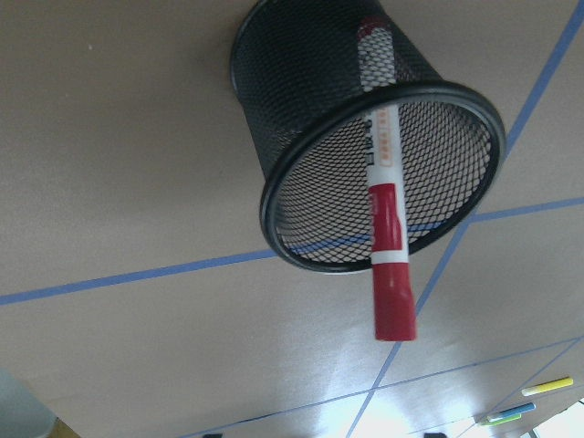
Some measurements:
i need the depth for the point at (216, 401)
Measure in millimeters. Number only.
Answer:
561
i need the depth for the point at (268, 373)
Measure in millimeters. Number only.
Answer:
531
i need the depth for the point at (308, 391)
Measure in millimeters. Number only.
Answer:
614
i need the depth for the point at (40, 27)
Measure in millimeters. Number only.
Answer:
182
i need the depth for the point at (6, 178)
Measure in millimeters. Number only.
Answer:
234
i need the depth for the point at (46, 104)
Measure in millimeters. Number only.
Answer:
208
